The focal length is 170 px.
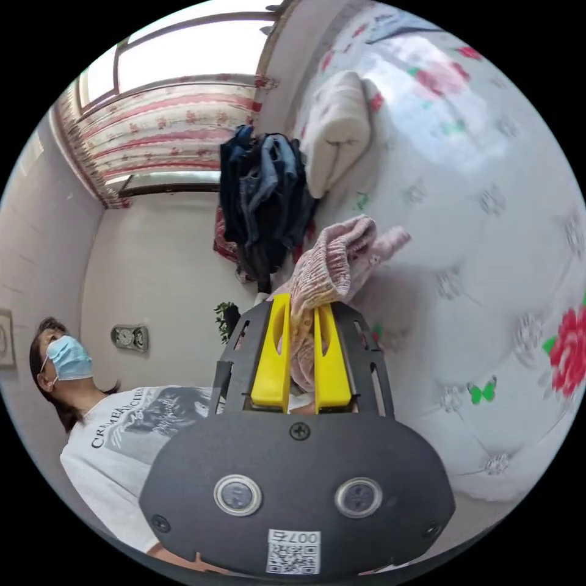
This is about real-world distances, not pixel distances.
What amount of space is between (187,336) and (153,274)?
2.739 ft

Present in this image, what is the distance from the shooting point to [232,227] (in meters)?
0.536

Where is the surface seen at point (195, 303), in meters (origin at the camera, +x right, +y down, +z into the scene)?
(-1.120, 0.062, 1.742)

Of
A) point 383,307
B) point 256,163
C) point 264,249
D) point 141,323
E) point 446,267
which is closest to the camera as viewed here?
point 446,267

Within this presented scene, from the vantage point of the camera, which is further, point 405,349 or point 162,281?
point 162,281

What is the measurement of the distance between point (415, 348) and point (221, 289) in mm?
1979

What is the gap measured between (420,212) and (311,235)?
421mm

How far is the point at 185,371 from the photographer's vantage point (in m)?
1.568

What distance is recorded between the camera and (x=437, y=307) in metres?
0.165

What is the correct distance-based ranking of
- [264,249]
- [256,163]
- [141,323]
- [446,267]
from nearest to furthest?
[446,267] < [256,163] < [264,249] < [141,323]

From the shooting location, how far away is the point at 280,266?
0.961 meters

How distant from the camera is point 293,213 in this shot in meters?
0.573

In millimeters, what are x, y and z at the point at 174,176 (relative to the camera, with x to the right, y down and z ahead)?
(-1300, -1325, 1304)

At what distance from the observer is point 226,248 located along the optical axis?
170.6 cm

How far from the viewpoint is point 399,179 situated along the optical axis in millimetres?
214

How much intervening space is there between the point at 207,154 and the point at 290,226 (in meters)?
1.632

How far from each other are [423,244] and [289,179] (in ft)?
1.394

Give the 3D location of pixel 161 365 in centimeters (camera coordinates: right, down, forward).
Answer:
(-147.9, 75.3, 147.7)

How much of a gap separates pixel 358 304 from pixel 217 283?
6.143ft

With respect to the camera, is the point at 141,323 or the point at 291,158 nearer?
the point at 291,158

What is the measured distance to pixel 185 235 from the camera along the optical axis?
5.858 feet

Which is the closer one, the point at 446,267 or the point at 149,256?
the point at 446,267

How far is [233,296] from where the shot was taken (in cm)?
191.8
